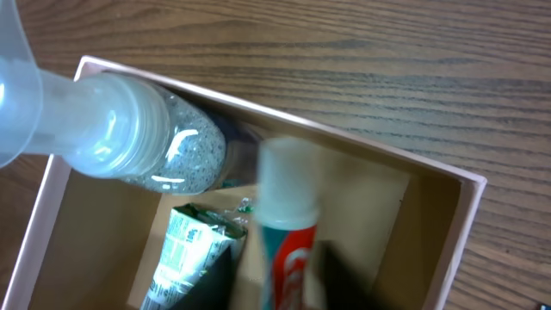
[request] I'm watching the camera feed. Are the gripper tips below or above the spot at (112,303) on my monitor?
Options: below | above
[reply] above
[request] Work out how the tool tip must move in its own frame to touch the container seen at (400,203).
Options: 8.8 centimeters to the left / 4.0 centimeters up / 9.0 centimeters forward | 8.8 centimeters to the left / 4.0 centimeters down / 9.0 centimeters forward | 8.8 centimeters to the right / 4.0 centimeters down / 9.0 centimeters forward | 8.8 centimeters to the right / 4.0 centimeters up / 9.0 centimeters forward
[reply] 8.8 centimeters to the right / 4.0 centimeters down / 9.0 centimeters forward
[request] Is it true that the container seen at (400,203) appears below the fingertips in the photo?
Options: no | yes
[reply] no
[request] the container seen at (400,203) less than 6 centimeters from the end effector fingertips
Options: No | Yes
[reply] No
